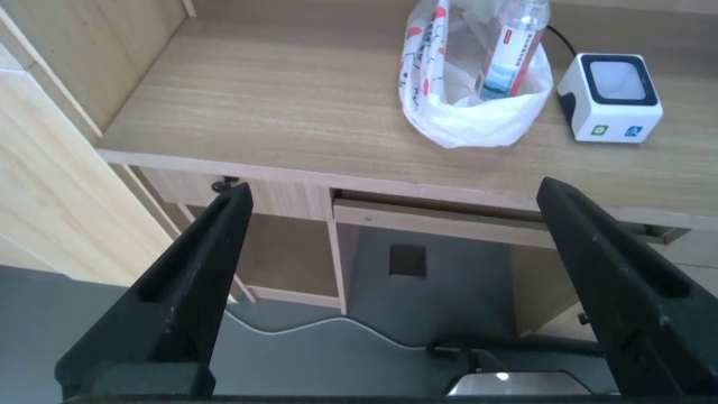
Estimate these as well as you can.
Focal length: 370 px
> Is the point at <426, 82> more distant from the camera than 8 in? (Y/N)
Y
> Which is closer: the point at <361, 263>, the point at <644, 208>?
The point at <644, 208>
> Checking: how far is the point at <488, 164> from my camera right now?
About 19 in
